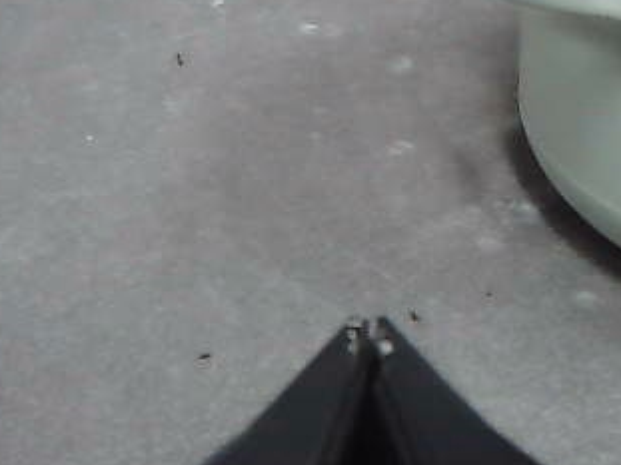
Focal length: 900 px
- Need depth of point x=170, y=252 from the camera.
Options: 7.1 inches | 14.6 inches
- 14.6 inches
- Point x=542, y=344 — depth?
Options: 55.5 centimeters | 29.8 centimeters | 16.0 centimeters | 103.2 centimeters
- 29.8 centimeters
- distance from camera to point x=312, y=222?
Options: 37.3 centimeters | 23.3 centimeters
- 37.3 centimeters
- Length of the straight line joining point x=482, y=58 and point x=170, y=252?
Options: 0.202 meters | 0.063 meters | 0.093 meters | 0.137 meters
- 0.202 meters
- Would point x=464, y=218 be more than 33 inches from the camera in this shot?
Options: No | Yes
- No
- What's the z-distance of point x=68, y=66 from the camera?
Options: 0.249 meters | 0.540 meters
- 0.540 meters
